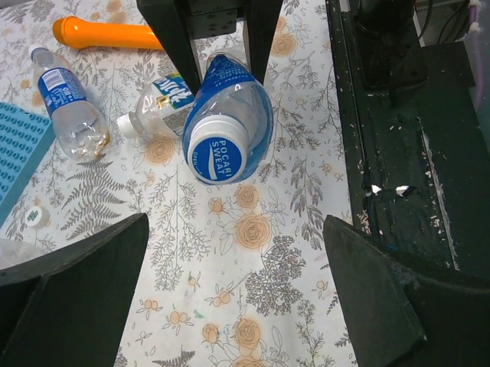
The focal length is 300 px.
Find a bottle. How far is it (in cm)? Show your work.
Position in the image: (80, 128)
Endpoints: (47, 109), (85, 93)
Size in the image = √((85 - 47)² + (109 - 93)²) = 41 px
True size ≈ 5.4 cm
Distance from the camera = focal length · true size / size in the image = 300 · 5.4 / 41 = 39.5 cm
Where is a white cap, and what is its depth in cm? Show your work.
Position in the image: (218, 144)
Endpoints: (213, 183), (222, 115)
Size in the image = √((222 - 213)² + (183 - 115)²) = 69 px
True size ≈ 3.5 cm
Distance from the camera = focal length · true size / size in the image = 300 · 3.5 / 69 = 15.2 cm
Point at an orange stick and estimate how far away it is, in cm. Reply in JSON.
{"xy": [73, 32], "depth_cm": 47.2}
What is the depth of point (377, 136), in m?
0.344
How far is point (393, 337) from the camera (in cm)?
8.3
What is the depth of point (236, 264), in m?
0.332
